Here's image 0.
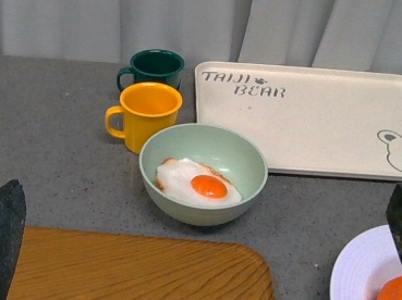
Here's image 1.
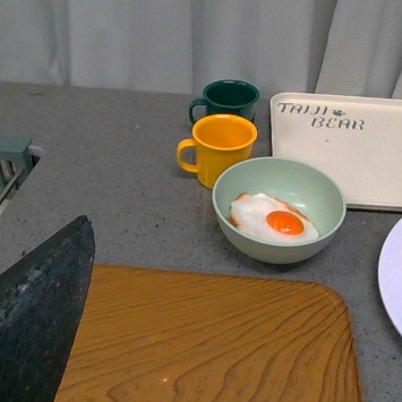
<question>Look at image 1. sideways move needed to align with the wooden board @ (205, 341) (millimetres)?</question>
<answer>Left by 35 millimeters</answer>
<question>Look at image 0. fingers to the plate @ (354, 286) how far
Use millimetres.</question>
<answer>328 millimeters</answer>
